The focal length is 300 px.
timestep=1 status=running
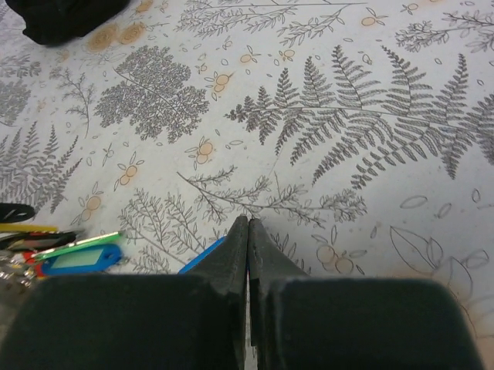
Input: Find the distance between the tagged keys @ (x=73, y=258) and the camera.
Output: 18.4 cm
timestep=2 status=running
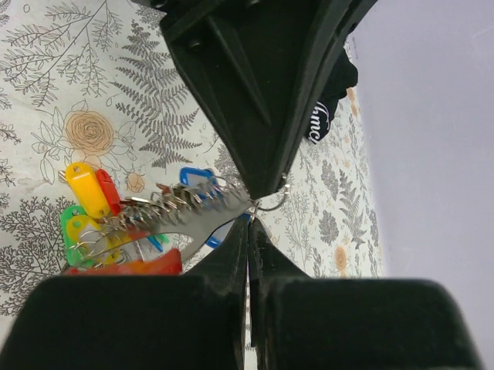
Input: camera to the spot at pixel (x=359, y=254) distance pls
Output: 56.8 cm
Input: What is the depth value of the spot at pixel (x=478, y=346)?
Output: 53.9 cm
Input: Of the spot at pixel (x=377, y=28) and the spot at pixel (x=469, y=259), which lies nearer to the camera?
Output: the spot at pixel (x=469, y=259)
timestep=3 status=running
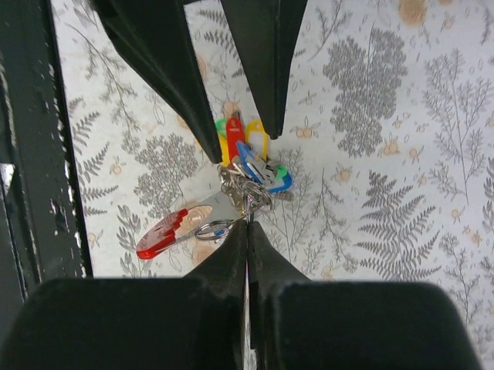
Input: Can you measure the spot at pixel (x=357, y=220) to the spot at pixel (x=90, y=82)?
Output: 30.3 cm
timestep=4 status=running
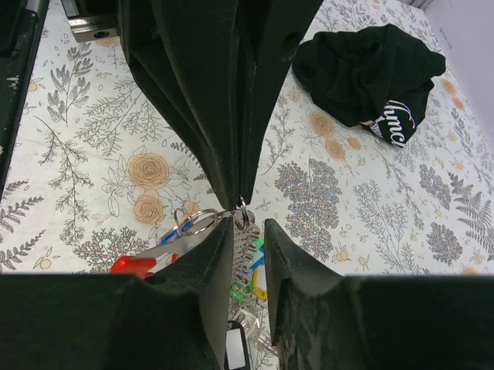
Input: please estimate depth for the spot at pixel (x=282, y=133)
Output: 37.7 cm
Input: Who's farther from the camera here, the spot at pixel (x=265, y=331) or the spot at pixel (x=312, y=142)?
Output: the spot at pixel (x=312, y=142)
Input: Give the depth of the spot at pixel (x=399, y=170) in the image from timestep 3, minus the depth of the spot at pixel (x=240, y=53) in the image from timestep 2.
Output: 20.2 cm
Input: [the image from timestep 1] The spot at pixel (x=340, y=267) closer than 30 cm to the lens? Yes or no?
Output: yes
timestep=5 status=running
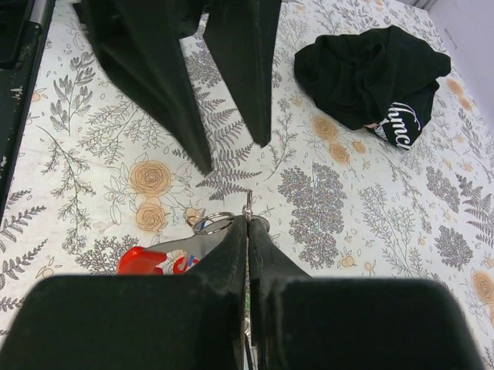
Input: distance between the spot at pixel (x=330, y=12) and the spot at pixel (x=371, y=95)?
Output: 26.6 cm
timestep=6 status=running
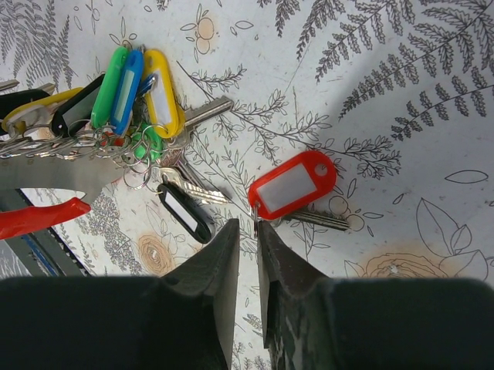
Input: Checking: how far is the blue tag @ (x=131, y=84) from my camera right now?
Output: 16.4 cm
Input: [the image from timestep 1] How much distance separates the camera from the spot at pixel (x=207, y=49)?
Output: 24.7 cm
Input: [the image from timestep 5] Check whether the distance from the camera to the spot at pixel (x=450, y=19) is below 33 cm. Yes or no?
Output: no
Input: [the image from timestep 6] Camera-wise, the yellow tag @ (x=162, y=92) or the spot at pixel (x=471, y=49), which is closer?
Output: the spot at pixel (x=471, y=49)
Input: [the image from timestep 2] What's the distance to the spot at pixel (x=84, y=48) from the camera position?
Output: 26.6 cm
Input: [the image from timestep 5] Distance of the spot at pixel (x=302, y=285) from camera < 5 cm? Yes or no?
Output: yes
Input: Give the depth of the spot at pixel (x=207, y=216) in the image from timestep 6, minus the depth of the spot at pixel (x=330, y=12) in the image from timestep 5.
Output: -35.6 cm
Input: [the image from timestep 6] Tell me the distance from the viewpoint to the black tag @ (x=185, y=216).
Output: 18.9 cm
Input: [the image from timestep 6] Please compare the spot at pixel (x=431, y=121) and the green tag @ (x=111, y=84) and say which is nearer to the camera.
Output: the spot at pixel (x=431, y=121)
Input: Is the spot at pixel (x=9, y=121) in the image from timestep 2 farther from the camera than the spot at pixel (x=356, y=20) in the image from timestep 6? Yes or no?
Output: yes
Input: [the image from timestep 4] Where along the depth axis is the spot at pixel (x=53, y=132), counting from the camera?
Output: 27.7 cm
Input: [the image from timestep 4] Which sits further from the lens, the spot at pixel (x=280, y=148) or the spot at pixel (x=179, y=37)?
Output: the spot at pixel (x=280, y=148)
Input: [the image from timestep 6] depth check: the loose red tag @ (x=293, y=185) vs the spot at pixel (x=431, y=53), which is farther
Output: the loose red tag @ (x=293, y=185)
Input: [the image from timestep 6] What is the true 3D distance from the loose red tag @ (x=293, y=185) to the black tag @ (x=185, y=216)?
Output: 8.0 cm
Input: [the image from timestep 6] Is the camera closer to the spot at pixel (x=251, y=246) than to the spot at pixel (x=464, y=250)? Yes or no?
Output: no
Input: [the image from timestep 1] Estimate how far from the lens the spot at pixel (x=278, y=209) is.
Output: 16.9 cm
